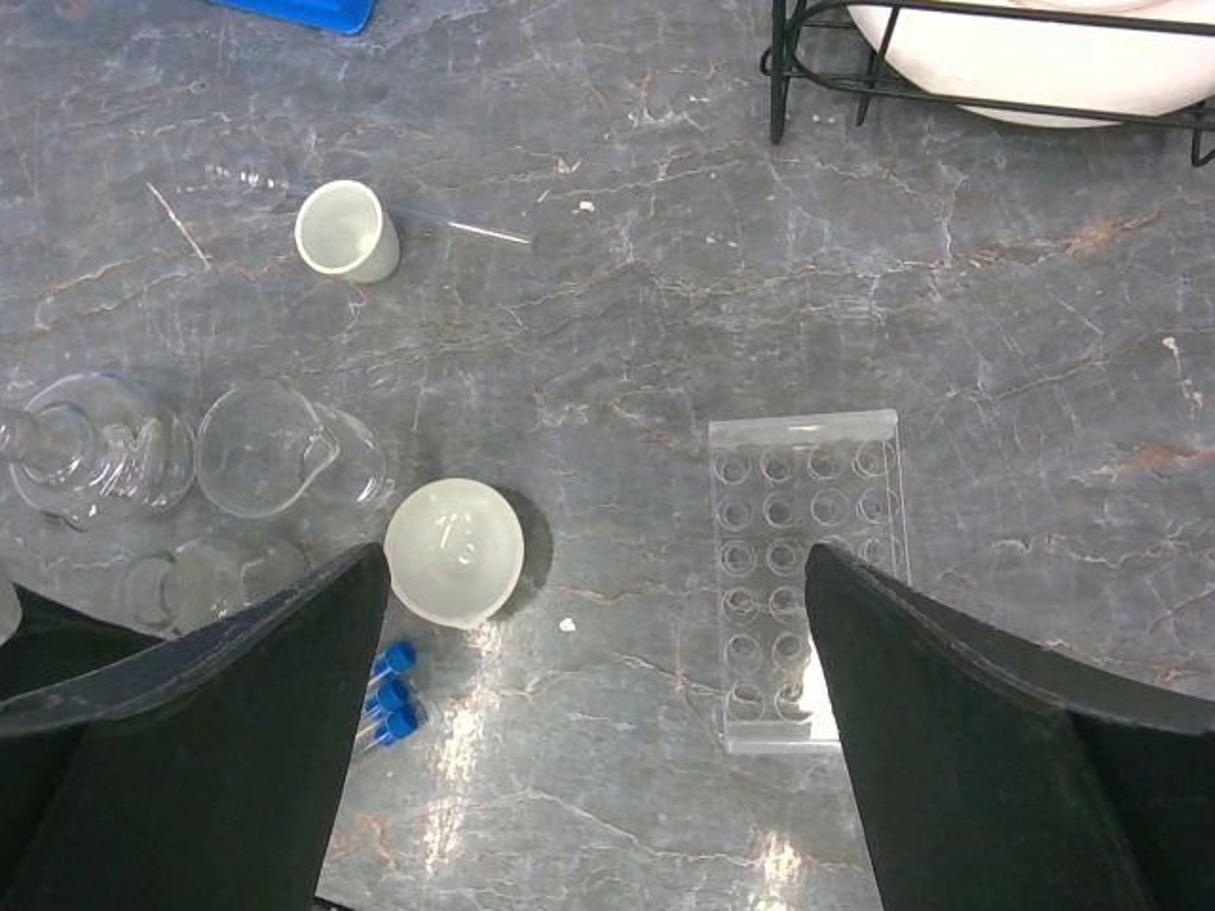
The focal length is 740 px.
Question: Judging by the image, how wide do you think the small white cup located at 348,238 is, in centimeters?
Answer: 4.8 centimeters

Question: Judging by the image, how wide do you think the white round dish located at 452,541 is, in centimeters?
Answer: 6.5 centimeters

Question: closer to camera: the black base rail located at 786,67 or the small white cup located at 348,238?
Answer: the black base rail

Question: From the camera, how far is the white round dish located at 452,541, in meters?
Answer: 0.340 meters

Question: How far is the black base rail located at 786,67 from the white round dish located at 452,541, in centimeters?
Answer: 25.3 centimeters

